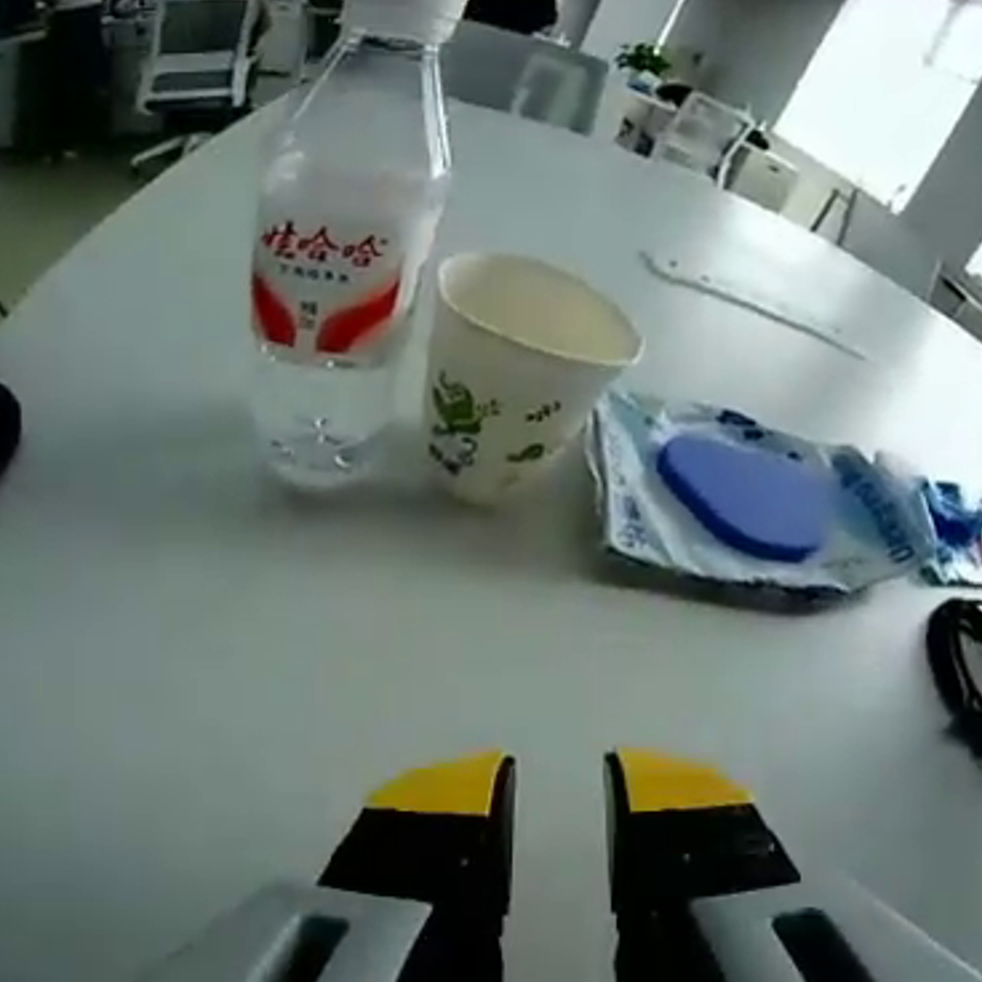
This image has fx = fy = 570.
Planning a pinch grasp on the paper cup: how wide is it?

5.8 centimetres wide.

